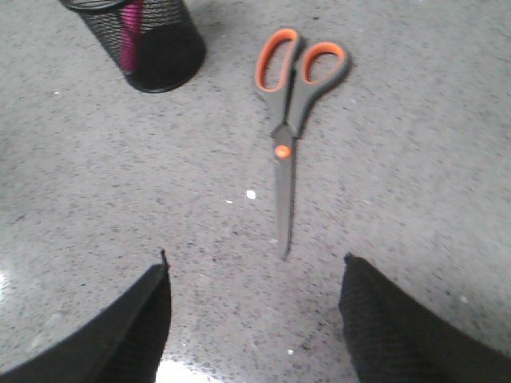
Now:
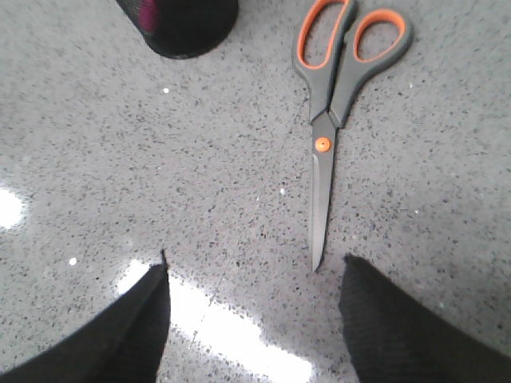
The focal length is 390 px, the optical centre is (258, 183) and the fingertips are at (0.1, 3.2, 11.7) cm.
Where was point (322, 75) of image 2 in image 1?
[279, 96]
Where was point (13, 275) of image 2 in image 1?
[3, 289]
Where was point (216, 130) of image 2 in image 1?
[190, 148]
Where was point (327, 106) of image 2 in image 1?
[284, 121]
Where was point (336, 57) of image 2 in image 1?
[289, 82]
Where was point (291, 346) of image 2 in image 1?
[265, 329]
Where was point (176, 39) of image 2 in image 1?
[153, 76]
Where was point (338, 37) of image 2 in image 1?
[289, 65]
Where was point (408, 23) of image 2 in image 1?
[346, 52]
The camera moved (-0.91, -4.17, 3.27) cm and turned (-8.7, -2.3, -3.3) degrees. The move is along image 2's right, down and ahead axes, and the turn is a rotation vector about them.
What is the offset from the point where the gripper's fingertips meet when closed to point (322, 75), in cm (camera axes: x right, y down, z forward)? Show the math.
In image 1: (279, 96)
Lens distortion: small
Corrected for the turn = (279, 96) rotated by (8.7, 2.3, 3.3) degrees = (303, 33)
Parallax in y = 33 − 75 = -42 px
Pixels from centre = 33 − 183 = -150 px
Depth = (focal length × move down − pixels from centre × move ahead) ÷ parallax = (390 × (-4.17) − (-150) × 3.27) ÷ (-42) = (-1626.3 − (-490.5)) ÷ (-42) = -1135.8 ÷ (-42) = 27.0 cm
Right of the camera = (x − centre x) × depth ÷ focal length = (322 − 258) × 27.0 ÷ 390 = 4.4 cm
Down from the camera = (y − centre y) × depth ÷ focal length = (75 − 183) × 27.0 ÷ 390 = -7.5 cm
From the fingertips = (right, down, depth) − fingertips = (4.4, -7.5, 27.0) − (0.1, 3.2, 11.7) = (4.3, -10.7, 15.3) cm
Is that point where the fingertips would close? no
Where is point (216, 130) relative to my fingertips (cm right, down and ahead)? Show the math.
In image 1: (190, 148)
Lens distortion: small
Corrected for the turn = (190, 148) rotated by (8.7, 2.3, 3.3) degrees = (208, 84)
Parallax in y = 84 − 130 = -46 px
Pixels from centre = 84 − 183 = -99 px
Depth = (focal length × move down − pixels from centre × move ahead) ÷ parallax = (390 × (-4.17) − (-99) × 3.27) ÷ (-46) = (-1626.3 − (-323.73)) ÷ (-46) = -1302.57 ÷ (-46) = 28.3 cm
Right of the camera = (x − centre x) × depth ÷ focal length = (216 − 258) × 28.3 ÷ 390 = -3.0 cm
Down from the camera = (y − centre y) × depth ÷ focal length = (130 − 183) × 28.3 ÷ 390 = -3.8 cm
From the fingertips = (right, down, depth) − fingertips = (-3.0, -3.8, 28.3) − (0.1, 3.2, 11.7) = (-3.1, -7.0, 16.6) cm
Is that point where the fingertips would close? no
